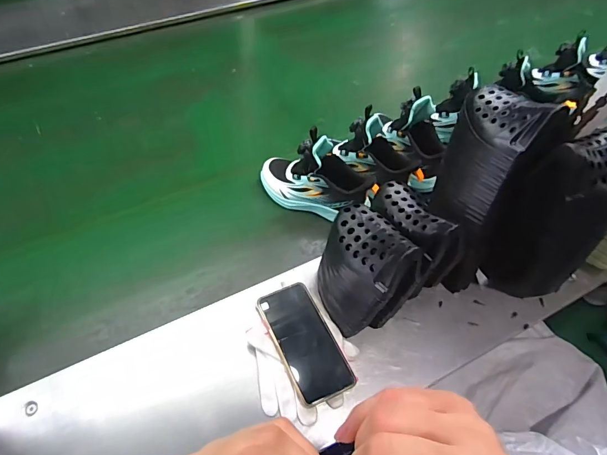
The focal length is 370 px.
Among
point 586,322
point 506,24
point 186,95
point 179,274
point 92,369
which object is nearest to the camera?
point 92,369

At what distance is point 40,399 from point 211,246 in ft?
1.007

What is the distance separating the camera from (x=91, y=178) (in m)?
0.640

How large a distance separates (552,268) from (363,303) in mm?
278

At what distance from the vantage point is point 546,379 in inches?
32.10

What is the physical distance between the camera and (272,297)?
1.694 feet

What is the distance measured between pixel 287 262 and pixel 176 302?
0.189m

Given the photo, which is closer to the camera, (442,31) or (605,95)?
(605,95)

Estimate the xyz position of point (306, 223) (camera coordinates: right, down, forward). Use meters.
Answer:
(0.003, -0.004, 0.640)

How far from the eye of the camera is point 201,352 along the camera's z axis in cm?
48.2

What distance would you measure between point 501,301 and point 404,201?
0.246 metres

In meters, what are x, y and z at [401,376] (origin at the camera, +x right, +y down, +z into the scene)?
(0.128, 0.199, 0.484)

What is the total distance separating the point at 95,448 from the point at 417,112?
2.263 ft

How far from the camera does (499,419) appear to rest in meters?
0.755

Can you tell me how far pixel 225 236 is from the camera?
2.008 feet

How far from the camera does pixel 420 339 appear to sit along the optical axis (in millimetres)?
521

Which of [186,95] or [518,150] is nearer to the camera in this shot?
[518,150]

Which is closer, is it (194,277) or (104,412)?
(104,412)

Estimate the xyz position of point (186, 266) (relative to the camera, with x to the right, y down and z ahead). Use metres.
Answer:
(-0.185, 0.062, 0.563)

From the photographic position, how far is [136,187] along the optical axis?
2.124ft

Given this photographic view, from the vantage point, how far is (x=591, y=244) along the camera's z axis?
1.694 feet

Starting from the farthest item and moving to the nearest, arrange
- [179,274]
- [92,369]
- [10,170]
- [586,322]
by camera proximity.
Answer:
[586,322] → [10,170] → [179,274] → [92,369]

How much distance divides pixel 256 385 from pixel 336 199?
1.025 ft
